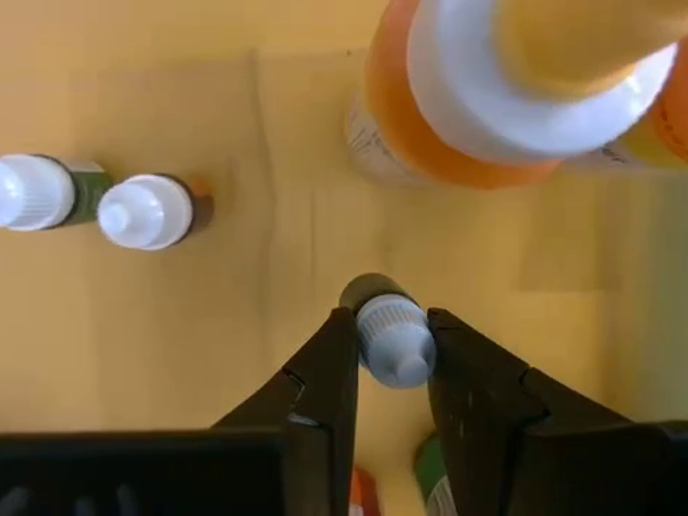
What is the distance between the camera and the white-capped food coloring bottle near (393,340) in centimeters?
about 9.2 centimetres

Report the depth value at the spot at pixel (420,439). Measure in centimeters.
about 16.1 centimetres

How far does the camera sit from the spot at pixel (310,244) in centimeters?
about 14.7 centimetres

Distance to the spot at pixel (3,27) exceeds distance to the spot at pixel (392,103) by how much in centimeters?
about 6.3 centimetres

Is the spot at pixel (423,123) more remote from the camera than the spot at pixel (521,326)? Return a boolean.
false

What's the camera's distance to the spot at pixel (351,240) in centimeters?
about 14.7 centimetres

